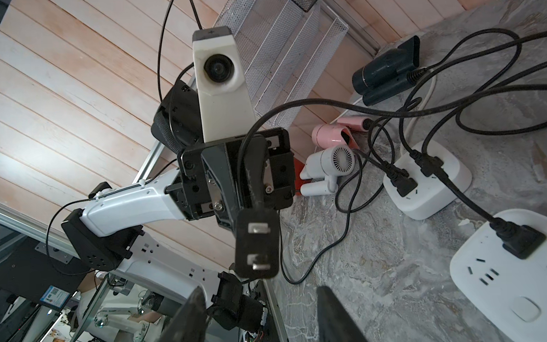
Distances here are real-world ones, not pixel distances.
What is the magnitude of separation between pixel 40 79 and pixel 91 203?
20.41 inches

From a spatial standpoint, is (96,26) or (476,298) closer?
(476,298)

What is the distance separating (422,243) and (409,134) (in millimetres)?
202

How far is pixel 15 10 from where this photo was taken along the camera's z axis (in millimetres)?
591

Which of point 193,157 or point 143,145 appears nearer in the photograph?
point 193,157

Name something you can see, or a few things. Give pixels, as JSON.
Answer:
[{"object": "black plug", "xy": [256, 246]}]

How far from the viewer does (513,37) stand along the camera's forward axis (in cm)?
36.1

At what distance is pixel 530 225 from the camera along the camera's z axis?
22.4cm

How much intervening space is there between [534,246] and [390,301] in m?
0.171

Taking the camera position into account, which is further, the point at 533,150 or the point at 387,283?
the point at 387,283

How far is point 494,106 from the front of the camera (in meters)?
0.338

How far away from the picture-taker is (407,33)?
66.2 cm

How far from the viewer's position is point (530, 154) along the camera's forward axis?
278 millimetres

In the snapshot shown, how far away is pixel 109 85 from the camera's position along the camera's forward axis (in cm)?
66.2

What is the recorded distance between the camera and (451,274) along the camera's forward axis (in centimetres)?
26.6

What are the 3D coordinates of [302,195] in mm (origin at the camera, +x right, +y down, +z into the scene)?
(81, 67, 695)

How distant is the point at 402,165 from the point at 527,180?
13.8 cm

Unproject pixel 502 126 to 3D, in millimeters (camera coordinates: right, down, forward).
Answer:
(295, -53, 317)
